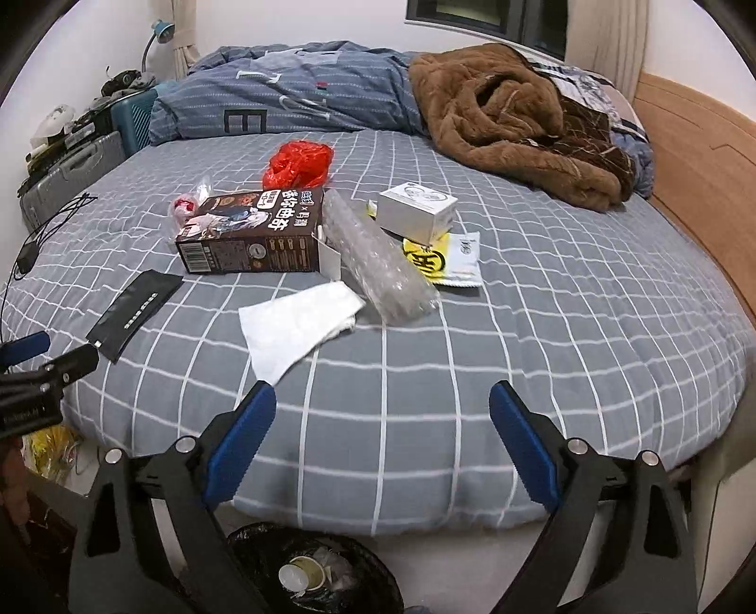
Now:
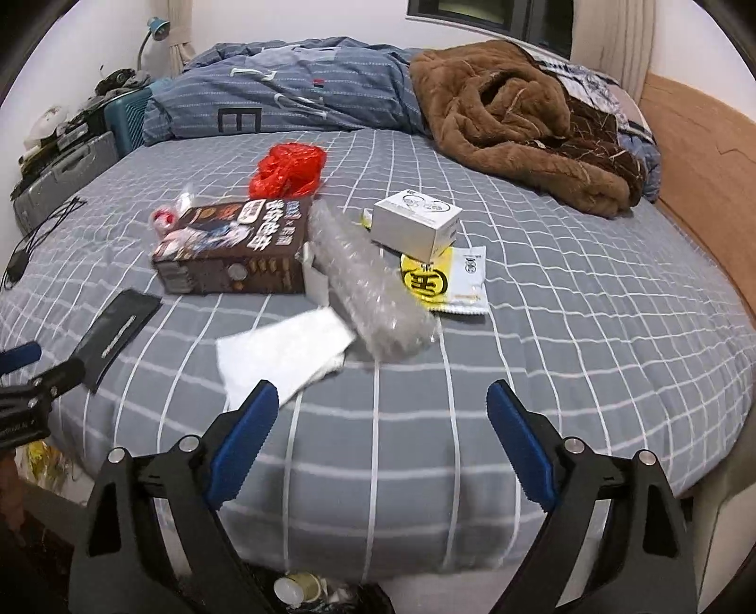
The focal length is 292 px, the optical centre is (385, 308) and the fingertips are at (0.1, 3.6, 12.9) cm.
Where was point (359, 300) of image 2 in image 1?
[369, 267]
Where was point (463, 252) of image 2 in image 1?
[459, 237]
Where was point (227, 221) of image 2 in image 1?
[247, 207]
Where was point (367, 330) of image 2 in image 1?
[375, 294]
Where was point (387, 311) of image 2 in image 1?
[393, 276]
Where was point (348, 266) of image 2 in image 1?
[359, 240]
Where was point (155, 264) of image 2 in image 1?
[178, 245]
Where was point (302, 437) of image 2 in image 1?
[319, 387]
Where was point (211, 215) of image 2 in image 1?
[230, 202]
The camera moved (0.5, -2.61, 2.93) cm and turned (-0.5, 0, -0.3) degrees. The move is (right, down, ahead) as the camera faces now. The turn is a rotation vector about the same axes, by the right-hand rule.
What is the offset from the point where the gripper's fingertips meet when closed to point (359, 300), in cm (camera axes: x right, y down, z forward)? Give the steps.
Same point in image 1: (369, 267)
Lens distortion: small
Without the rotation = (369, 267) rotated by (0.5, 0, 0.3) degrees = (369, 264)
Shift in y = 264 - 300 = -36 px
Pixels from centre = 264 - 308 = -44 px
Depth = (focal length * move down - pixels from centre * move ahead) / shift = (292 * (-2.61) - (-44) * 2.93) / (-36) = (-762.12 - (-128.92)) / (-36) = -633.2 / (-36) = 17.6 cm
Right of the camera = (x - centre x) * depth / focal length = (359 - 385) * 17.6 / 292 = -1.6 cm
Down from the camera = (y - centre y) * depth / focal length = (300 - 308) * 17.6 / 292 = -0.5 cm
Offset = (right, down, depth) - fingertips = (-1.6, -0.5, 17.6) - (0.1, 3.6, 12.9) = (-1.7, -4.1, 4.7) cm
Would the fingertips close on that exact spot? no
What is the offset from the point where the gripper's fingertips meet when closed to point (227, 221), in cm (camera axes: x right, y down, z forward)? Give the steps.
Same point in image 1: (247, 207)
Lens distortion: too large to triangulate
Estimated depth: about 23.8 cm
Right of the camera: about -14.8 cm
Down from the camera: about -8.2 cm
Offset = (right, down, depth) - fingertips = (-14.8, -8.2, 23.8) - (0.1, 3.6, 12.9) = (-14.9, -11.8, 10.9) cm
Would the fingertips close on that exact spot? no
